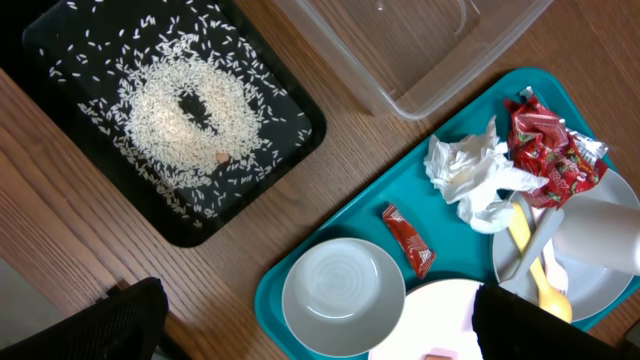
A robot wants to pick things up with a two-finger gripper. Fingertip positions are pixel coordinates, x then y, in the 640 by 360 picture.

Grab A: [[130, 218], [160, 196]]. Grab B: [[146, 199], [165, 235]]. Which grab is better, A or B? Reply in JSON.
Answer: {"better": "A", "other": "too_narrow"}

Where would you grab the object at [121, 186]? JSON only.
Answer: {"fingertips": [[104, 203], [140, 167]]}

